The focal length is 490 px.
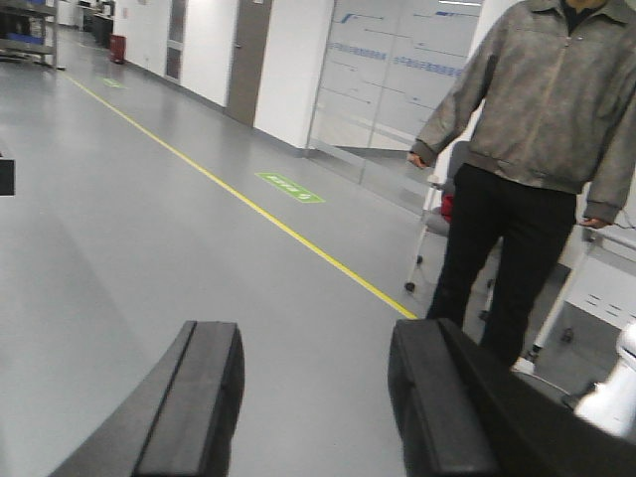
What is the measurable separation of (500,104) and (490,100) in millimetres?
42

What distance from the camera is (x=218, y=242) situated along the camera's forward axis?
2933 millimetres

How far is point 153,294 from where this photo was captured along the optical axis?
2.261 meters

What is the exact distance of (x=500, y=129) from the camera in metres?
1.593

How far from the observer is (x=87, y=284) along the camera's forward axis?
2235 millimetres

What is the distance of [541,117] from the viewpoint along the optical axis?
1.517 metres

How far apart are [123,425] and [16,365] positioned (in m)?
1.949

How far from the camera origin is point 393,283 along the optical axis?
2.823 meters

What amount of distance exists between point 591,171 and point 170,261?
1.967m

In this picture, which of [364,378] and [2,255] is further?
[2,255]

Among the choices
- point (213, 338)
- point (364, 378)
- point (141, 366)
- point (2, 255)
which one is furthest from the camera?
point (2, 255)

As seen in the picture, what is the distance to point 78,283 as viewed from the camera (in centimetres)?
223.0

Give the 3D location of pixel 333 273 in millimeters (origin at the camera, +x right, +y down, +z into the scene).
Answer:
(90, 297, 2823)

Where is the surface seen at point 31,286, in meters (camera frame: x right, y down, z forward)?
(-1.246, 0.280, 2.152)

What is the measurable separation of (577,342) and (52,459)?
2356 mm

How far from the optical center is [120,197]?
10.899ft

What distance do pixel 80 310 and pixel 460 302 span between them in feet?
5.061

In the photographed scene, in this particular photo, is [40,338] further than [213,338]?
Yes

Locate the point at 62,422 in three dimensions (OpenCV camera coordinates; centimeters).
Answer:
(-77.0, 60.5, 149.1)

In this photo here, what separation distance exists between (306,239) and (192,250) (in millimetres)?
795

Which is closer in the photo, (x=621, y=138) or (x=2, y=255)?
(x=621, y=138)

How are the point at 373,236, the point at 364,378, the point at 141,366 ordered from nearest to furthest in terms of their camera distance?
the point at 141,366, the point at 364,378, the point at 373,236

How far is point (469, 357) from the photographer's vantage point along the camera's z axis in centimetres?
9.7
